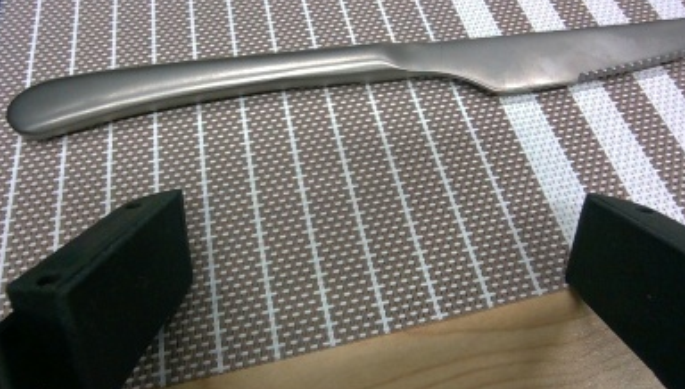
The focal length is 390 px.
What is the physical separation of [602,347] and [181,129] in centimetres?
12.5

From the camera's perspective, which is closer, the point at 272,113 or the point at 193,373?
the point at 193,373

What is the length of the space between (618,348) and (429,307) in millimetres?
45

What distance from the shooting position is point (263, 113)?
0.117 metres

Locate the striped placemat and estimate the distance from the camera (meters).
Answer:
(339,220), 0.103 meters

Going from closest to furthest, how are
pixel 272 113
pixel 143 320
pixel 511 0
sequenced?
pixel 143 320
pixel 272 113
pixel 511 0

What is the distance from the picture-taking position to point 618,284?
2.87 inches

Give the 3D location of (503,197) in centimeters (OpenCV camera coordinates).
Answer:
(4.4, 0.1, 10.6)

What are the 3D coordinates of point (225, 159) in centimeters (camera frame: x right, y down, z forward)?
(-3.3, -1.0, 11.1)

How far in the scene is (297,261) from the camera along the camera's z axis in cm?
9.8

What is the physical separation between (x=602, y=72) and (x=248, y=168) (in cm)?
11.2

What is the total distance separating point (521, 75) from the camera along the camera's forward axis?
0.117 metres

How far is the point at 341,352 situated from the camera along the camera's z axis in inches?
3.53

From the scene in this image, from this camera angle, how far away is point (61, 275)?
5.5 cm

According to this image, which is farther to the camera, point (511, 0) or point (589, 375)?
point (511, 0)

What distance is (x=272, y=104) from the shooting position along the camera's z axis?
119 millimetres

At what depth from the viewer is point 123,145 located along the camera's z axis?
113mm
